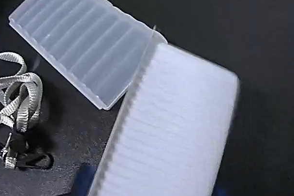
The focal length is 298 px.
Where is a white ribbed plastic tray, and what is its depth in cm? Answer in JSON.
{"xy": [167, 153], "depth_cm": 9.4}
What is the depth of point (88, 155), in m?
0.147
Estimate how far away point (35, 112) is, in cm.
14.9
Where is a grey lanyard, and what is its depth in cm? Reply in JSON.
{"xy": [3, 95], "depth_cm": 17.1}
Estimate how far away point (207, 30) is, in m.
0.164
